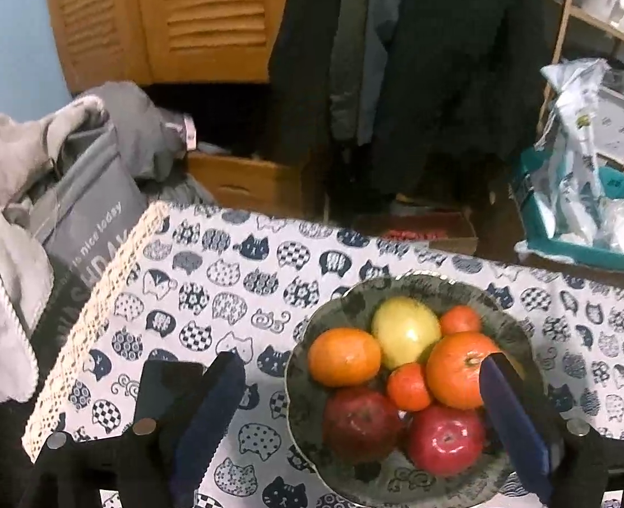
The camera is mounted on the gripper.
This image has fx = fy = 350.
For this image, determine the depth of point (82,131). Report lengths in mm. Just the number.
506
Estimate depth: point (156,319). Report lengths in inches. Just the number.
14.9
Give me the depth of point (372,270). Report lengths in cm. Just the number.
40.4
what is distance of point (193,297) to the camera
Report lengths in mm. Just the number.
400
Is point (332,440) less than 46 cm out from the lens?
Yes
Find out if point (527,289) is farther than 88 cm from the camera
No
